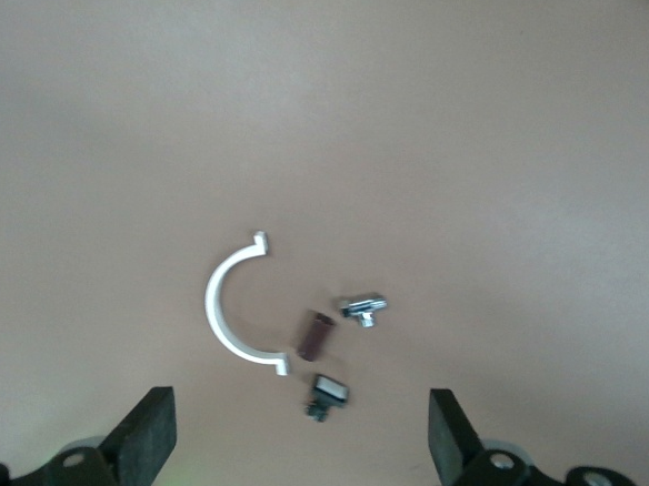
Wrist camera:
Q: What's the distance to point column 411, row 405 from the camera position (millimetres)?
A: 609 millimetres
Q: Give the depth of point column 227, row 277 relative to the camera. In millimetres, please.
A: 598 millimetres
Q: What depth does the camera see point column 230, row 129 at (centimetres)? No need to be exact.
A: 56 centimetres
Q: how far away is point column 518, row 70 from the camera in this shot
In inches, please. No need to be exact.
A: 21 inches
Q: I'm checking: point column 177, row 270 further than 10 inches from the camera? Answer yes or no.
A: yes
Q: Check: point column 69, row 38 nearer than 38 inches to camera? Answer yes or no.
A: yes
